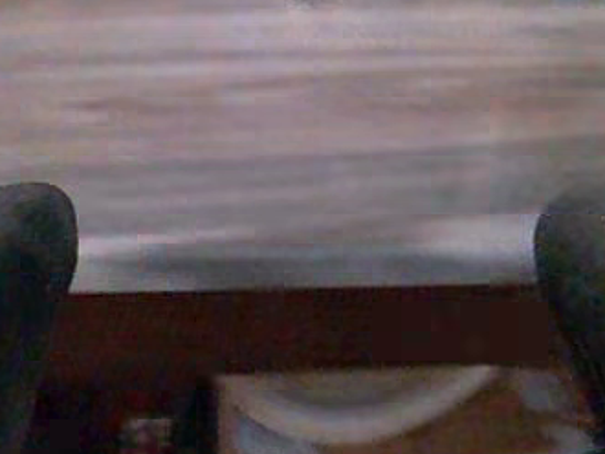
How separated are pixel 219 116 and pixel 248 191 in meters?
0.065

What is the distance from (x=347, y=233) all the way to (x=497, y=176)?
81 mm

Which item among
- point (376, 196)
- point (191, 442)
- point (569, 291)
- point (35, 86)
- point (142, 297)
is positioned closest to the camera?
point (569, 291)

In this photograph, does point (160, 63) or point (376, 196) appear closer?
point (376, 196)

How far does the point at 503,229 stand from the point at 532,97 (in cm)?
13.2

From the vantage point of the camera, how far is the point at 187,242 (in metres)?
0.249

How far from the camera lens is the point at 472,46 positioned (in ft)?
1.447

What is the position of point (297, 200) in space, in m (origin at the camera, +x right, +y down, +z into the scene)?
(-0.002, -0.010, 0.277)

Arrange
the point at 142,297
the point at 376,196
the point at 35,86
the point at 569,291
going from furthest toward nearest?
the point at 35,86 > the point at 376,196 > the point at 142,297 > the point at 569,291

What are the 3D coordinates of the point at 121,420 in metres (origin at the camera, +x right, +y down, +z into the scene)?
(-0.219, 0.233, 0.904)

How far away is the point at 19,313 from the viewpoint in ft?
0.260

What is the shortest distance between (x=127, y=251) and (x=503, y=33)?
32.1cm

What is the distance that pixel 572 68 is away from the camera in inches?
16.65

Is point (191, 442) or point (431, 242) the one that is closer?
point (431, 242)

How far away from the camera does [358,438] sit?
724 mm

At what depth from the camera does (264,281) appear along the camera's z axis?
0.796ft

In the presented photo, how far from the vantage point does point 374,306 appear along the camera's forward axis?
25.1 centimetres

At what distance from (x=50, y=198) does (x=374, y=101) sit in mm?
278

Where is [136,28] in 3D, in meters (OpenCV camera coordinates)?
(-0.095, -0.114, 0.416)

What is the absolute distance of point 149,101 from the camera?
0.336 meters

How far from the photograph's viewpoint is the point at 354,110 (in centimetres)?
34.6

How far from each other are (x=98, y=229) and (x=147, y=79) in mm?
131
